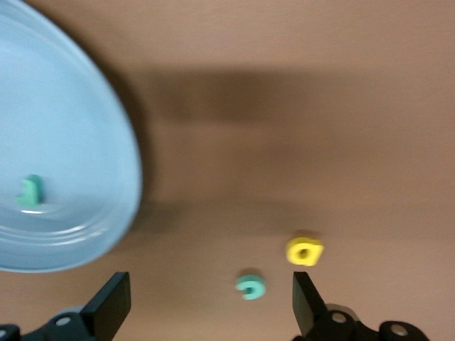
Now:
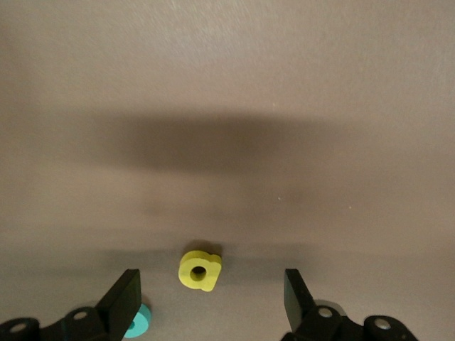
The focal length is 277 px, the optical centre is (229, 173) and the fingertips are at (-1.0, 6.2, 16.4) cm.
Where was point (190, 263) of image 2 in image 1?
[297, 247]
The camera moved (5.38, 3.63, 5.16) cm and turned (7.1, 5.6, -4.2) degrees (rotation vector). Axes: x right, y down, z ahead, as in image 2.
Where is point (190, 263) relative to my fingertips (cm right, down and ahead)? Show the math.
Match in image 1: (297, 247)
Lens distortion: small
Without the rotation = (297, 247) rotated by (-7.1, -5.6, 4.2) degrees = (264, 287)
Disparity in x = 264 - 190 = 74 px
Pixels from centre = 264 - 229 = 35 px
Depth = (focal length * move right - pixels from centre * move ahead) / disparity = (277 * 5.38 - 35 * 5.16) / 74 = (1490.26 - 180.6) / 74 = 1309.66 / 74 = 17.7 cm
Right of the camera = (x - centre x) * depth / focal length = (190 - 229) * 17.7 / 277 = -2.5 cm
Down from the camera = (y - centre y) * depth / focal length = (263 - 173) * 17.7 / 277 = 5.8 cm
Offset = (right, down, depth) - fingertips = (-2.5, 5.8, 17.7) - (-1.0, 6.2, 16.4) = (-1.5, -0.4, 1.3) cm
Would the fingertips close on that exact spot? maybe
